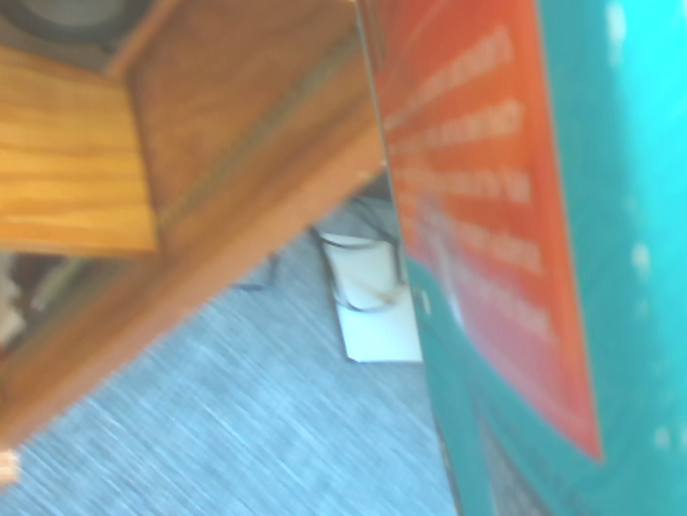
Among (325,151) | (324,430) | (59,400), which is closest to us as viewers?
(325,151)

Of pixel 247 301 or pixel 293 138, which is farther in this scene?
pixel 247 301

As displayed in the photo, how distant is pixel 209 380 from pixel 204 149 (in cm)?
60.1

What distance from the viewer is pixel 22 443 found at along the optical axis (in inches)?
38.93

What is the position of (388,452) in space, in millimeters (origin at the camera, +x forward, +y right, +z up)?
(1396, 67, -289)

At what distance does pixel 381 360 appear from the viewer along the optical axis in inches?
56.65

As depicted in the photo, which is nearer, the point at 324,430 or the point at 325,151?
the point at 325,151

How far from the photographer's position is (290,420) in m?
1.314

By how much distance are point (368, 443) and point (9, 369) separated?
58.3cm

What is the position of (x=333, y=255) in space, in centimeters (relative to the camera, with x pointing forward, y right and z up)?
(142.8, -1.5, 0.4)

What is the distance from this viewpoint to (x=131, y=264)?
782 millimetres

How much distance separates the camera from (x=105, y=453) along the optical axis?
3.756ft

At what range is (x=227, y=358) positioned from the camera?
1291mm

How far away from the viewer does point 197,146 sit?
733mm

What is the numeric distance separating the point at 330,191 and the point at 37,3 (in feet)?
0.918

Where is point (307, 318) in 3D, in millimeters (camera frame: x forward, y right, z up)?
(1396, -54, -91)

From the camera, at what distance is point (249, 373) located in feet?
4.269

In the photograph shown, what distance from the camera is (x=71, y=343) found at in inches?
33.72

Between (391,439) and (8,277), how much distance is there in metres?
0.656

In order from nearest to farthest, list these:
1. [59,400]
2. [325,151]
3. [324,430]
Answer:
[325,151] → [59,400] → [324,430]

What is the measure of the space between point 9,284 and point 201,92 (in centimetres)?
37.0

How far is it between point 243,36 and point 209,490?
0.695 m

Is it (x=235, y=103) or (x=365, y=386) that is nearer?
(x=235, y=103)
